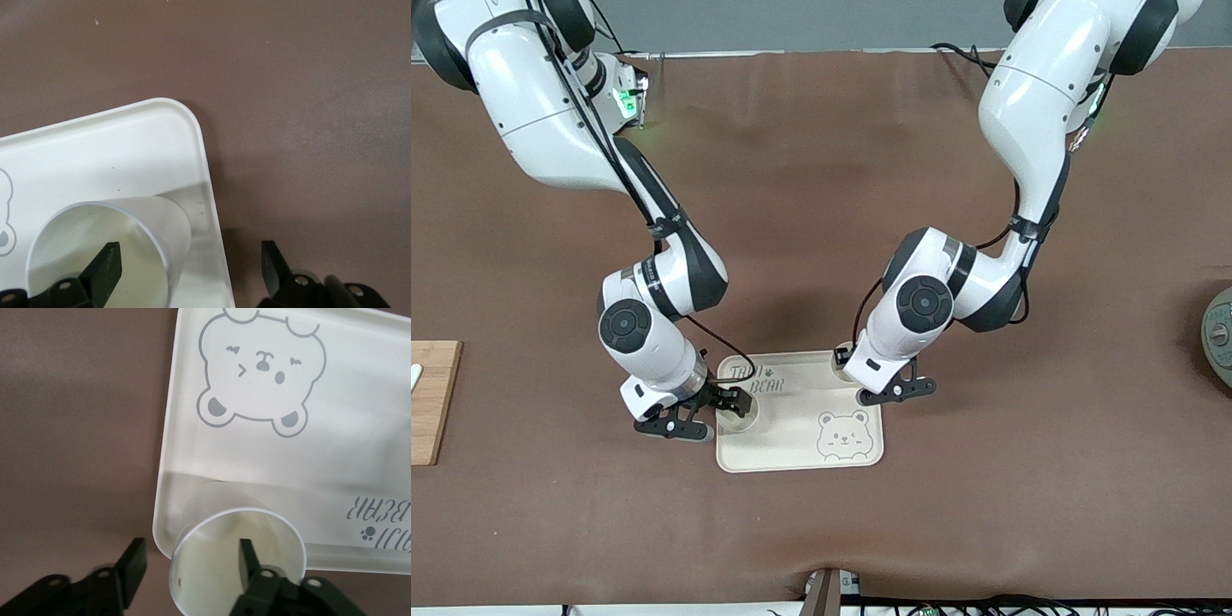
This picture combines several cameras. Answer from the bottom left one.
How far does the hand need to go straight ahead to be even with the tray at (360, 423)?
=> Roughly 60 mm.
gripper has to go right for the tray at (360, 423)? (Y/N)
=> Y
